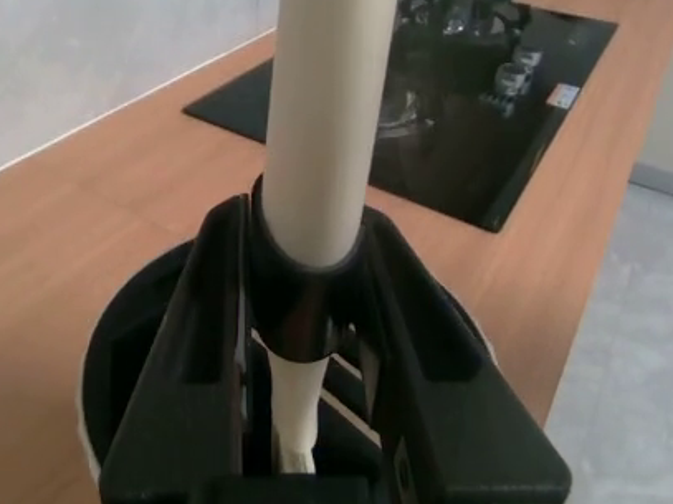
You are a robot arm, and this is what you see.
viewer distance to the point at (x=645, y=319):
1.417 meters
depth to the point at (x=483, y=103):
0.667 meters
closest to lens, the point at (x=672, y=346) or the point at (x=96, y=52):
The point at (x=96, y=52)
deeper of the point at (x=607, y=136) and the point at (x=75, y=238):
The point at (x=607, y=136)
viewer distance to the point at (x=143, y=220):
0.530 meters
distance the point at (x=672, y=346) to the point at (x=483, y=103):
1.008 meters
